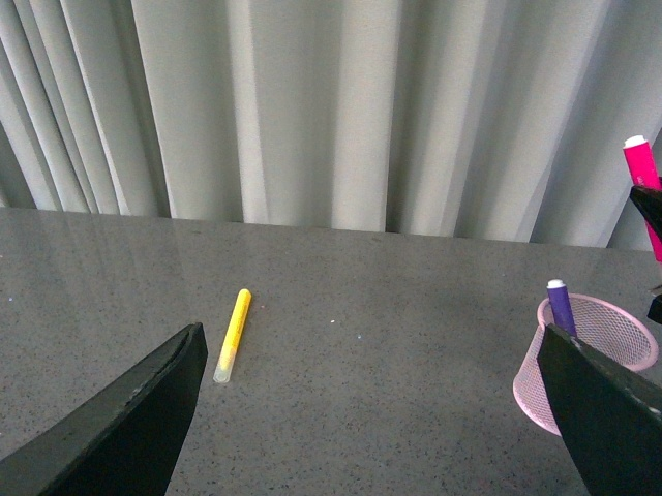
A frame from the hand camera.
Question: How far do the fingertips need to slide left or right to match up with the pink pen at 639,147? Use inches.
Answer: Looks like 7.5 in to the right.

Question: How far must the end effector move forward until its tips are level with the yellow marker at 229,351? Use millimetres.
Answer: Roughly 240 mm ahead of the tips.

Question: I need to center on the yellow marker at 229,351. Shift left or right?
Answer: For the yellow marker at 229,351, it's left.

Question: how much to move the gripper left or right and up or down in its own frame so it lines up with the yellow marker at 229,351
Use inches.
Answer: Move 4.4 in to the left and 9.0 in down.

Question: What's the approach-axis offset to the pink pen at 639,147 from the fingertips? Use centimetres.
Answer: Looks like 18.6 cm.

